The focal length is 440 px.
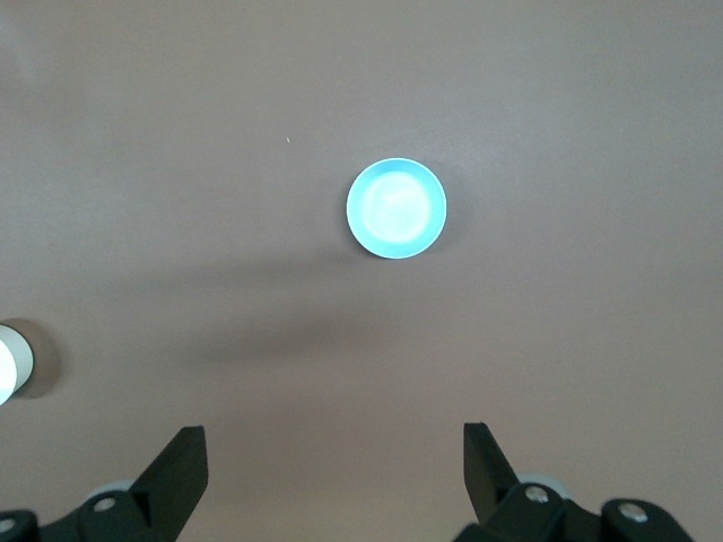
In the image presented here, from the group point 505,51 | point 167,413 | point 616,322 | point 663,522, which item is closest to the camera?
point 663,522

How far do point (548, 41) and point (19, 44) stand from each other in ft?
2.17

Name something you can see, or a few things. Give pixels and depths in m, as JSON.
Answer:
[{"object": "blue bowl", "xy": [395, 208], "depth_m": 0.565}]

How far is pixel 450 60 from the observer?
1.761ft

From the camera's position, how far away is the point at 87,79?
1.820 feet

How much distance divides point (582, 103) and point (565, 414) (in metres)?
0.41

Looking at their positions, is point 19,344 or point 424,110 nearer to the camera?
point 424,110

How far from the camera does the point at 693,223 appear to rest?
55.6 centimetres

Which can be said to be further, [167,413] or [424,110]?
[167,413]

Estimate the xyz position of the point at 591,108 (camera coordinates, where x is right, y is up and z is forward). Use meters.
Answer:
(0.282, 0.204, 0.539)

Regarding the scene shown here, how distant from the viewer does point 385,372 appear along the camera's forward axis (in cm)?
60.2

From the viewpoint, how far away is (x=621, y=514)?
0.09 metres

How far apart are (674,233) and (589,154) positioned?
154mm

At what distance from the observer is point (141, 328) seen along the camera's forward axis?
60.4 centimetres

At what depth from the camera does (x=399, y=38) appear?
1.754 feet

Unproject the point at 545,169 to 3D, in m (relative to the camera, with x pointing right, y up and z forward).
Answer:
(0.230, 0.131, 0.553)

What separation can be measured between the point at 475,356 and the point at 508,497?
0.51 m

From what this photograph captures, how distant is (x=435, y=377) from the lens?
60.1 cm
